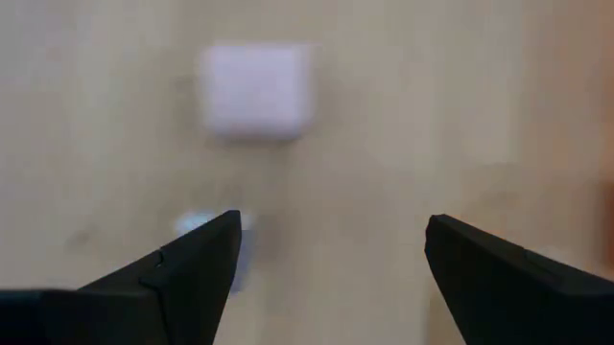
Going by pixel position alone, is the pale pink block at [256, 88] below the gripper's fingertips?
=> No.
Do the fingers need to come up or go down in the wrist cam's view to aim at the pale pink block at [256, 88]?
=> Up.
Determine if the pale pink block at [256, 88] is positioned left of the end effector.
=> Yes.
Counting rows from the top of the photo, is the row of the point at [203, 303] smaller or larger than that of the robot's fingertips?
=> Larger.
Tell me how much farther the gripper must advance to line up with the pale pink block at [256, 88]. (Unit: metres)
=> 0.040 metres.
